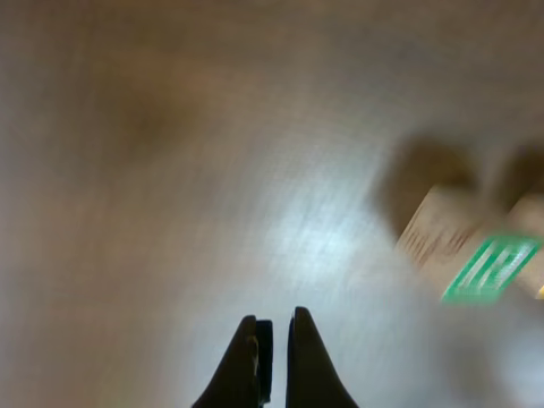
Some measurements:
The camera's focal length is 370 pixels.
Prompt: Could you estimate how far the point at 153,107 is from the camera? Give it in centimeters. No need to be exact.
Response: 10 cm.

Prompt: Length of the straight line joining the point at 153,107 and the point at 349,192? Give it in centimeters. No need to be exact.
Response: 7 cm.

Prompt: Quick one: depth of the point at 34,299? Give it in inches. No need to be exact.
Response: 5 in.

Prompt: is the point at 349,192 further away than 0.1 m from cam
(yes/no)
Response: Yes.

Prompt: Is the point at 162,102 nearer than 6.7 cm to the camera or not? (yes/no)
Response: No.

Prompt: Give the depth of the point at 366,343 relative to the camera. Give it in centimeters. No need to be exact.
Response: 20 cm.

